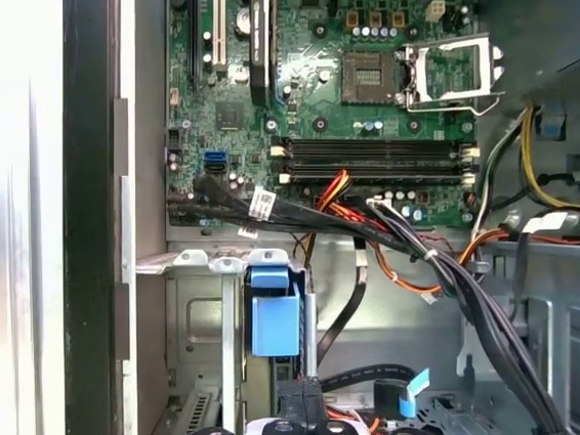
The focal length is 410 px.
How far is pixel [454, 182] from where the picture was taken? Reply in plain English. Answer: Seen from the camera, pixel [454, 182] lies at a depth of 32 cm.
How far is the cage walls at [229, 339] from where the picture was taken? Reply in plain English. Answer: Seen from the camera, the cage walls at [229, 339] lies at a depth of 18 cm.
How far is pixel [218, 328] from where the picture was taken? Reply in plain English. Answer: Seen from the camera, pixel [218, 328] lies at a depth of 33 cm.
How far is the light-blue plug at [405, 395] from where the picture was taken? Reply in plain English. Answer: Seen from the camera, the light-blue plug at [405, 395] lies at a depth of 16 cm.
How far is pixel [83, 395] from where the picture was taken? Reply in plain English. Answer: Seen from the camera, pixel [83, 395] lies at a depth of 15 cm.
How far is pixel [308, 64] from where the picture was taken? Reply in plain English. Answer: Seen from the camera, pixel [308, 64] lies at a depth of 32 cm.
